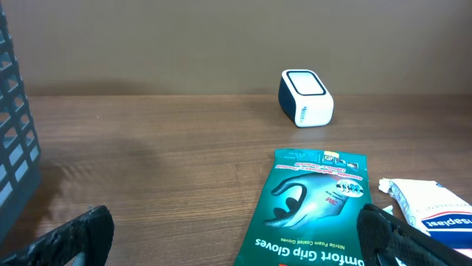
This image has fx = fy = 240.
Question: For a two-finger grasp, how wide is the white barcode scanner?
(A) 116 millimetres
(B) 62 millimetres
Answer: (A)

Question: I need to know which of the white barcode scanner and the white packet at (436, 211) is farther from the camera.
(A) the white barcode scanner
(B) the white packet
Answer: (A)

